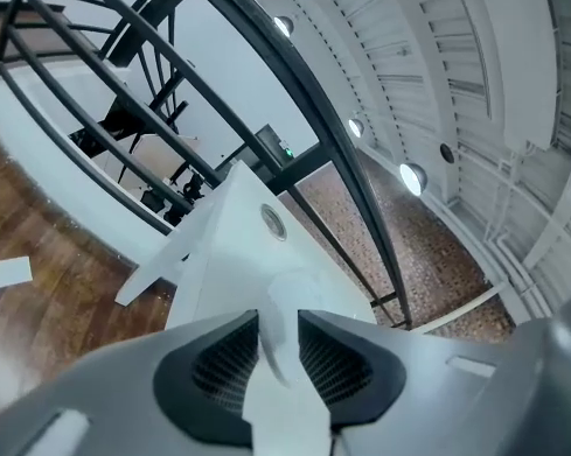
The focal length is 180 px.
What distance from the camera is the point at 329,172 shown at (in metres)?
6.00

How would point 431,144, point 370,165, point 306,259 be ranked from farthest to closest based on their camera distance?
point 370,165 → point 431,144 → point 306,259

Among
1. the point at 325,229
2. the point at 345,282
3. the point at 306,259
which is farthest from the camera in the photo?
the point at 325,229

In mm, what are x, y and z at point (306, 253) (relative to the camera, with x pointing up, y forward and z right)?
(-50, 342, 41)

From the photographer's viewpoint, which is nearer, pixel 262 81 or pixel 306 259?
pixel 306 259

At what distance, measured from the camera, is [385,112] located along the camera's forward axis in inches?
134.06

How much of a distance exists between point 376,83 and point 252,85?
2.95m

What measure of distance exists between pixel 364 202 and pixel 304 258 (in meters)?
0.43

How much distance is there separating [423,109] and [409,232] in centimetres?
231.2

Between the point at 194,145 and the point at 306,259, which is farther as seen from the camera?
the point at 194,145

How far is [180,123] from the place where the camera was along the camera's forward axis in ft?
12.66

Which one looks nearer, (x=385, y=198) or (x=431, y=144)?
(x=431, y=144)

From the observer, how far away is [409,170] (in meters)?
2.16

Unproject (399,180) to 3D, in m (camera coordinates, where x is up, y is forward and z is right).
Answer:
(1.207, 4.007, 2.915)

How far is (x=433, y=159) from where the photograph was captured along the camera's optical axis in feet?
9.39

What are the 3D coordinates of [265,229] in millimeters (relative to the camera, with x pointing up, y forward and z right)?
(-2, 244, -27)

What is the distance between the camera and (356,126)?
397.4 cm

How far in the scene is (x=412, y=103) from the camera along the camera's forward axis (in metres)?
2.44

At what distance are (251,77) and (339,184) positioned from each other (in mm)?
3874

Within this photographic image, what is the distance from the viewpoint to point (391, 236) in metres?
3.33

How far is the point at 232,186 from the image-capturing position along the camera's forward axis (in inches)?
8.80

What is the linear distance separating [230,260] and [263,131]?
5609mm

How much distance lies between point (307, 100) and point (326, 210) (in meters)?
4.68
